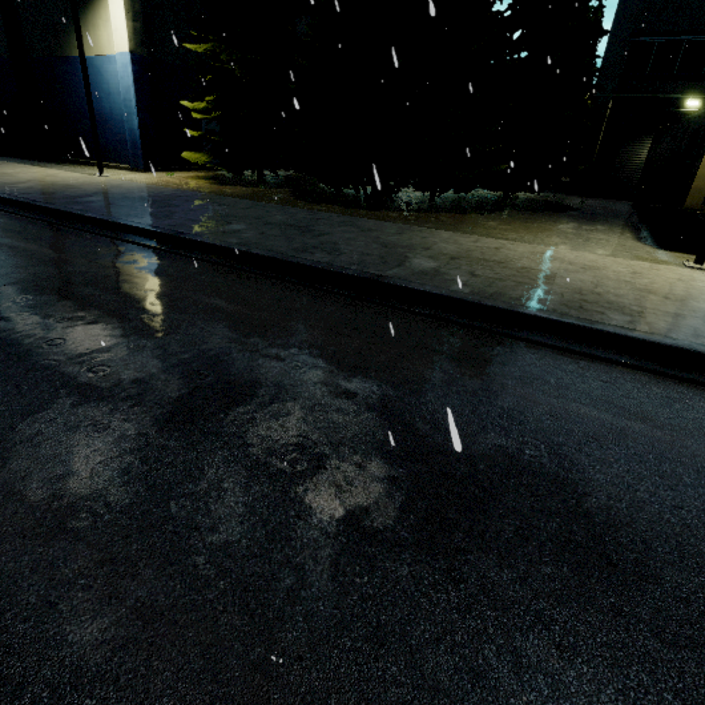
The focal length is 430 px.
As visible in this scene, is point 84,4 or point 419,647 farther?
point 84,4

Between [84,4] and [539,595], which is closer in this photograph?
[539,595]

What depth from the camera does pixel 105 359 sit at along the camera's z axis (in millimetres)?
4723

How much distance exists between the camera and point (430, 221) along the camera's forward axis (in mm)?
13755

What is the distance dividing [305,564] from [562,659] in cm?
149

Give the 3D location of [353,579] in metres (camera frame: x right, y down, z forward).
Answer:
(0.00, 1.38, 2.67)

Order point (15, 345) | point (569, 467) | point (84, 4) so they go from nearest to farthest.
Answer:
point (569, 467), point (15, 345), point (84, 4)

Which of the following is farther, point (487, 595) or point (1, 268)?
point (1, 268)

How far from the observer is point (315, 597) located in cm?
254

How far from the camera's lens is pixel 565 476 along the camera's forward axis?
3655 mm

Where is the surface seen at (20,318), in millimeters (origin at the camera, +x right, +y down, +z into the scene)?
(-4415, -457, 5481)

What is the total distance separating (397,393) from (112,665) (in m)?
3.18

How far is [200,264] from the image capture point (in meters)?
8.22

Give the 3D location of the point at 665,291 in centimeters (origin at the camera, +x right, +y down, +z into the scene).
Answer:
(561, -110, 782)

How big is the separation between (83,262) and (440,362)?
271 inches

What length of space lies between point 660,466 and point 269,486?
11.1 ft

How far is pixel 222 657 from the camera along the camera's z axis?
2218 millimetres

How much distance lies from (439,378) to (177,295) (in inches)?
169

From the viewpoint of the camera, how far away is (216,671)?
7.10ft

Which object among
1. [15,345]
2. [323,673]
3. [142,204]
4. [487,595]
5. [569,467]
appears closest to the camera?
[323,673]

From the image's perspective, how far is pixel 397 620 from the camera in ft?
8.11

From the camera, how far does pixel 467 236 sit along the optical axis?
11.2 meters

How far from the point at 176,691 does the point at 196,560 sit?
2.28ft
